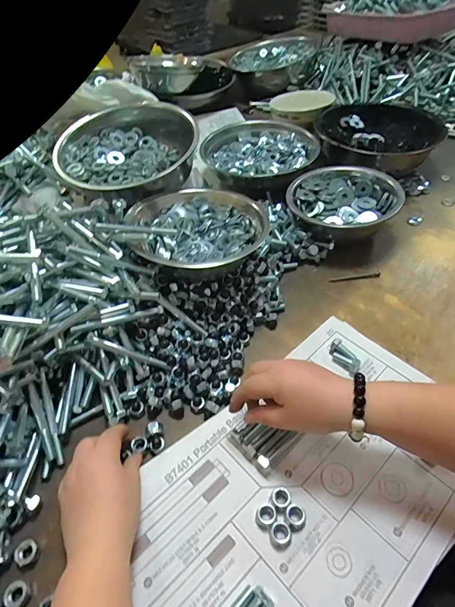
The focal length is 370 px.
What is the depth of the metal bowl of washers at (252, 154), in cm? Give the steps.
Edge pixels: (202, 169), (320, 146)
Physical size ≈ 23.5 cm
Apparent size = √((320 - 202)² + (169 - 146)²) = 120 px
Depth = focal length × physical size / apparent size = 370 × 23.5 / 120 = 72.5 cm
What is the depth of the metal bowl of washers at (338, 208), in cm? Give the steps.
Edge pixels: (285, 198), (405, 198)
Physical size ≈ 19.7 cm
Apparent size = 405 - 285 = 120 px
Depth = focal length × physical size / apparent size = 370 × 19.7 / 120 = 60.7 cm
